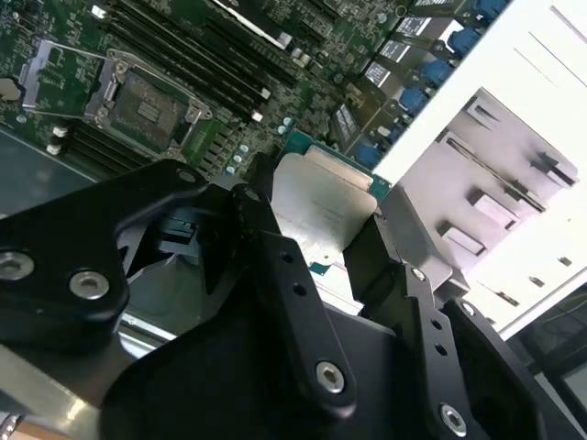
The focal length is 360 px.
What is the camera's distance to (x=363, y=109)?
255mm

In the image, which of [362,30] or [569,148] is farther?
[569,148]

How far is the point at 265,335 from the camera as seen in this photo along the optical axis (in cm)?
7.3

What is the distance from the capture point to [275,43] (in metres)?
0.247

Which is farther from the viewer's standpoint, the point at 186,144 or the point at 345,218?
the point at 186,144

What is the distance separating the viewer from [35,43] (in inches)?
12.29

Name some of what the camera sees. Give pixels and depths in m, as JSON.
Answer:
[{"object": "cpu", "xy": [321, 207], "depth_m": 0.143}, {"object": "socket", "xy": [147, 105], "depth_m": 0.335}]

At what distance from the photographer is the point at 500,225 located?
1.321 feet

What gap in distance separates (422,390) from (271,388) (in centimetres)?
3.0

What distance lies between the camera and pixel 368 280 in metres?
0.131

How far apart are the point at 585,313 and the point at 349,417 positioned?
1921 mm

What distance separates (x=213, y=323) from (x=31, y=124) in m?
0.379

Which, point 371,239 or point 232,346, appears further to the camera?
point 371,239

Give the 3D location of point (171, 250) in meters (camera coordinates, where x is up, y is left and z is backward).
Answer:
(-0.009, 0.034, -0.103)

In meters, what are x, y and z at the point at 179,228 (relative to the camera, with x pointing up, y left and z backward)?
(-0.003, 0.032, -0.102)

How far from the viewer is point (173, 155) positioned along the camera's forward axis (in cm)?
35.5

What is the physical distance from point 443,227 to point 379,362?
360mm

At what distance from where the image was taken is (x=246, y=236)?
92 mm
